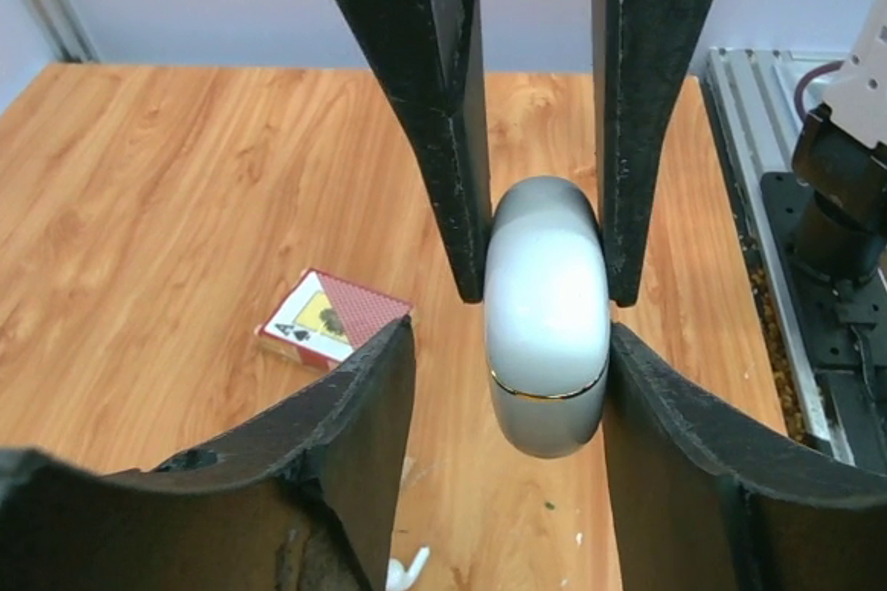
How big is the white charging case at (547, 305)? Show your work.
Real size ~ 5.4 cm
Edges: (547, 175), (547, 457)
Apparent size = 457 - 175 = 282 px
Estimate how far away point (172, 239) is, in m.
0.541
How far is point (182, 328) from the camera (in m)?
0.483
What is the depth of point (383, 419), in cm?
11.2
